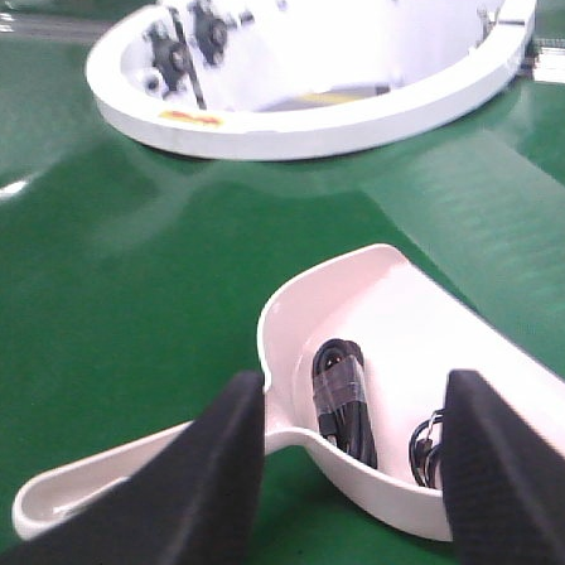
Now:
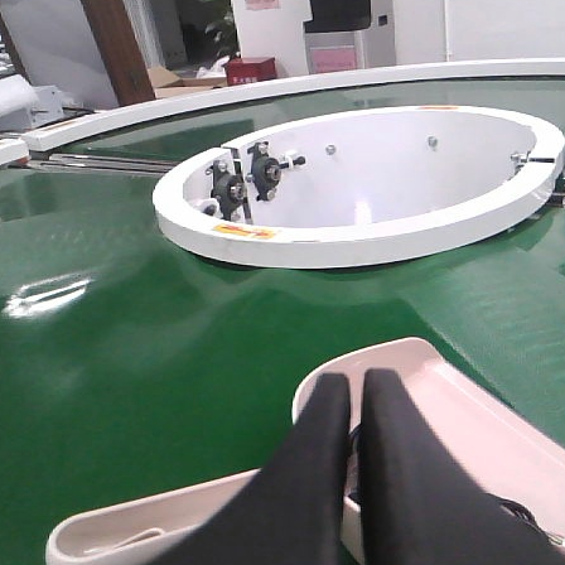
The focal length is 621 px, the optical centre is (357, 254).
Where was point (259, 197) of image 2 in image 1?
[205, 62]
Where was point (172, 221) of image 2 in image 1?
[112, 106]
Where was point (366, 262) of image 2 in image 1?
[326, 151]
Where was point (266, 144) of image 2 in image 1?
[209, 1]
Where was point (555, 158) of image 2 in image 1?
[526, 20]
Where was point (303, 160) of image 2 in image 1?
[251, 18]
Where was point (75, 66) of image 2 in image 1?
out of view
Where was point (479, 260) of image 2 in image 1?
[445, 145]
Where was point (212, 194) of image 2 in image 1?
[153, 64]
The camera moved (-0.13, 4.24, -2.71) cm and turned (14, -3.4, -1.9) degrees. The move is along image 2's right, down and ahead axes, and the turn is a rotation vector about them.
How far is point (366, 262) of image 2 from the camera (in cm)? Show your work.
Same point in image 1: (326, 151)
Lens distortion: small
With the camera's turn undone = (326, 151) rotated by (-14, 3.4, 1.9) degrees = (364, 303)
Parallax in y = 303 - 262 = 41 px
Pixels from centre = 303 - 254 = 49 px
Depth = (focal length × move down - pixels from centre × move ahead) / parallax = (621 × 4.24 - 49 × (-2.71)) / 41 = (2633.04 - (-132.79)) / 41 = 2765.83 / 41 = 67.5 cm
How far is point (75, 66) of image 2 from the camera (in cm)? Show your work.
Same point in image 1: out of view, so can't triangulate
Estimated depth ≈ 195.6 cm
